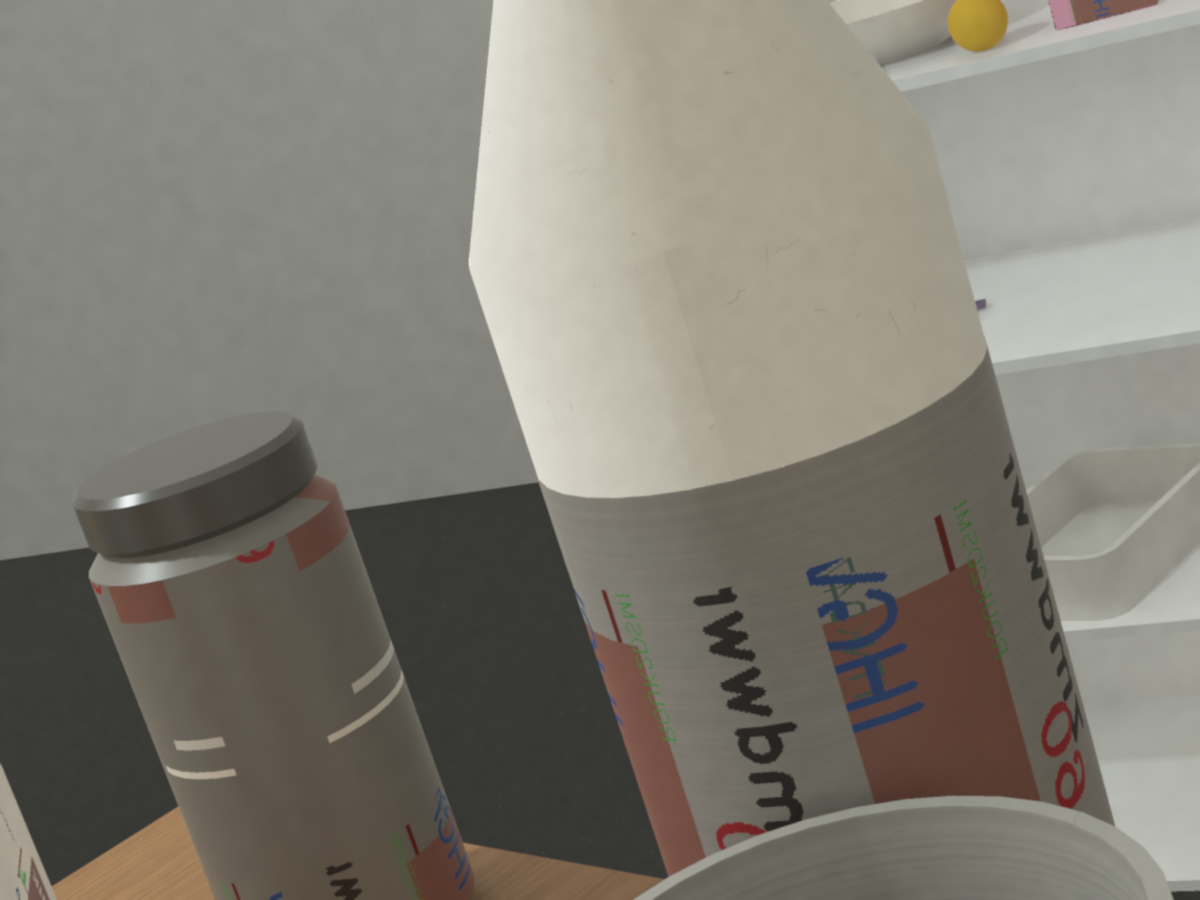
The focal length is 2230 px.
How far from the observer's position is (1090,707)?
1.939m

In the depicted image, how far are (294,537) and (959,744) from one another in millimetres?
217

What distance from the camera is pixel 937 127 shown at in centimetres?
180.9

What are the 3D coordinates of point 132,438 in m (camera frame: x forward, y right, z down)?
(3.474, -0.728, -0.018)

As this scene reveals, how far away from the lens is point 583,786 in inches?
83.75

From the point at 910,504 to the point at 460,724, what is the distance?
81.51 inches

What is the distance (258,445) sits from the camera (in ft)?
1.706

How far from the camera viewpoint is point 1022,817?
1.058 feet

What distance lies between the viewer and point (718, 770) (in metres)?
0.349

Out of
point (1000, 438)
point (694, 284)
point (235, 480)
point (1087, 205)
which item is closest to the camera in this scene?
point (694, 284)

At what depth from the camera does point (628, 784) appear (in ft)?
6.891

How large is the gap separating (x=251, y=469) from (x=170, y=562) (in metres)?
0.028

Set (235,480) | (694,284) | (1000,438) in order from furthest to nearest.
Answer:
(235,480) → (1000,438) → (694,284)

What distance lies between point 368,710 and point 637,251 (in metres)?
0.239

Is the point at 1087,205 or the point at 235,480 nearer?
the point at 235,480

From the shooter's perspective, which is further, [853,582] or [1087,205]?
[1087,205]

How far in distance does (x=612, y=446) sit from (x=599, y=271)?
0.028 metres

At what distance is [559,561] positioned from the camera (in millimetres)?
2799

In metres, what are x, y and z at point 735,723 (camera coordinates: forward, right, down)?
(0.343, 0.021, 0.042)

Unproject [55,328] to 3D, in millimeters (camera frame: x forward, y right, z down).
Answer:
(3457, -843, -188)

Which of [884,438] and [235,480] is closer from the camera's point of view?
[884,438]

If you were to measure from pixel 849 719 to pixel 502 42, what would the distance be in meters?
0.115

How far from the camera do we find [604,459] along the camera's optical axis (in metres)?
0.337
